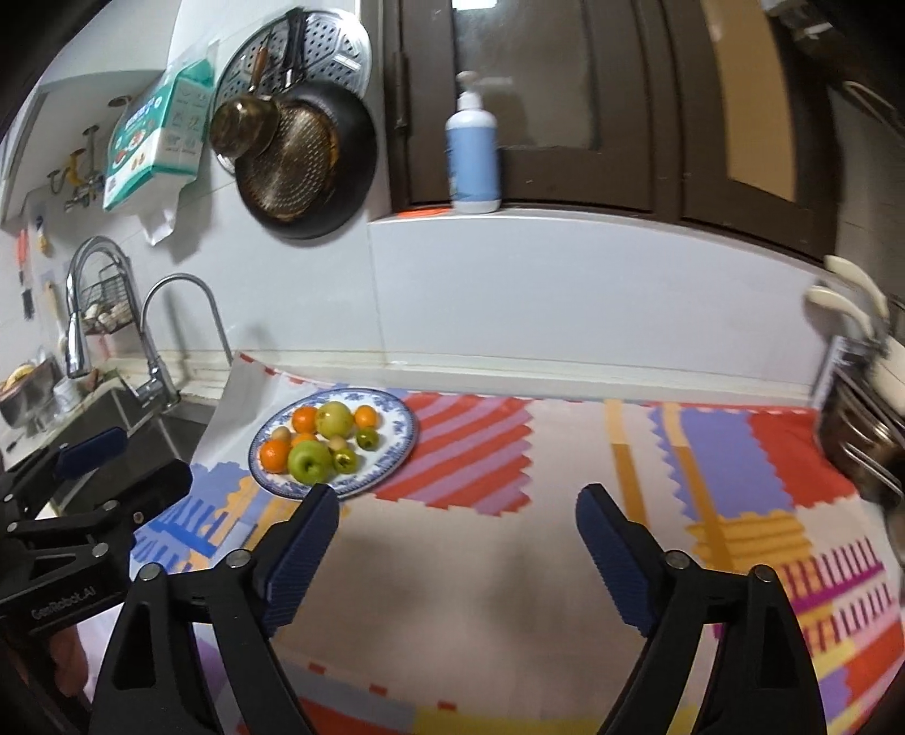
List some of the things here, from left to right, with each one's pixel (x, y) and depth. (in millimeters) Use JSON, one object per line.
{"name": "orange fruit", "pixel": [273, 454], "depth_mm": 348}
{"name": "orange fruit", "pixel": [303, 418], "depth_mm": 412}
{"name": "green apple", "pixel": [310, 462], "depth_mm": 334}
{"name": "metal saucepan", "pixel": [317, 169], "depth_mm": 325}
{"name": "green apple", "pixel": [333, 419], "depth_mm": 395}
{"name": "green apple", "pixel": [345, 460], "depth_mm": 359}
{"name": "orange fruit", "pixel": [365, 416], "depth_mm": 422}
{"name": "small green fruit", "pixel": [367, 439], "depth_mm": 389}
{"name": "blue and white plate", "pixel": [397, 428], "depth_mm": 425}

